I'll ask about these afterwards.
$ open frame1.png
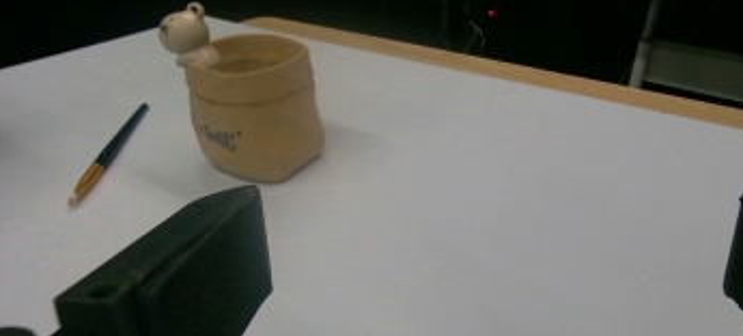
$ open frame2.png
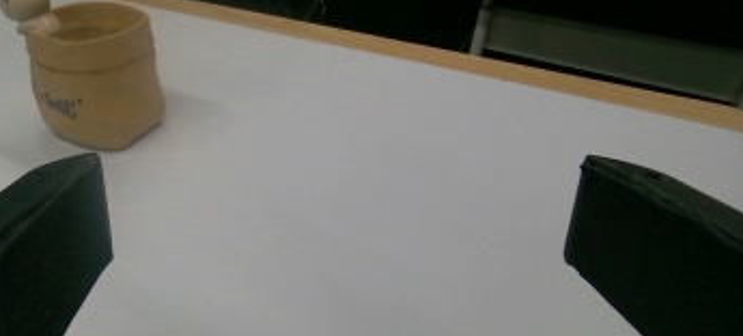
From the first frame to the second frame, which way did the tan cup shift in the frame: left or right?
Left
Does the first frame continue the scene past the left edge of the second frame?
Yes
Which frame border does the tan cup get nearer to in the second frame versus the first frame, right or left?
Left
